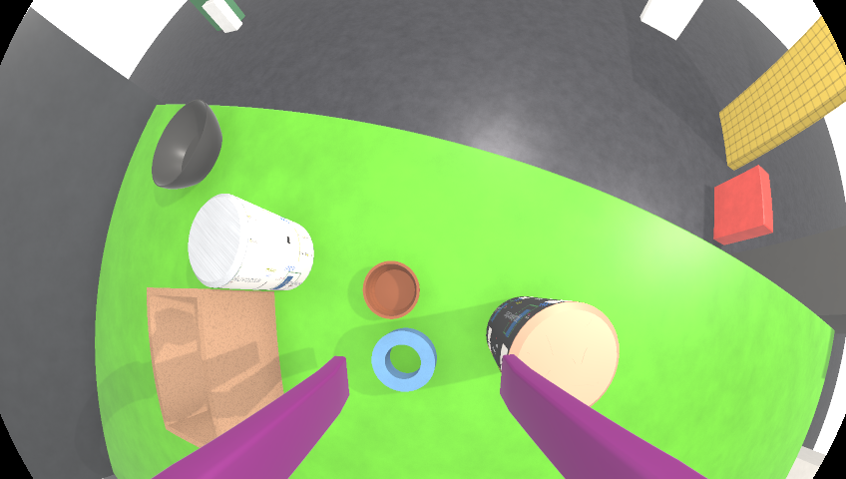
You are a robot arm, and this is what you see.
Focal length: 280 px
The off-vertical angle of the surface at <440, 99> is 90°.
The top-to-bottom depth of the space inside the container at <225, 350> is 3.8 inches.
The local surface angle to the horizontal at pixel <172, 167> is 65°.
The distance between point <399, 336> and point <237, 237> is 6.0 inches.
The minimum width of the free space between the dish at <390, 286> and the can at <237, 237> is 2.5 inches.
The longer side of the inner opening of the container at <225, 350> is 5.4 inches.
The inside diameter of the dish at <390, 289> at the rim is 1.8 inches.
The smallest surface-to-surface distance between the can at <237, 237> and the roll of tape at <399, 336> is 3.9 inches.
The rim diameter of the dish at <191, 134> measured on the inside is 5.3 inches.
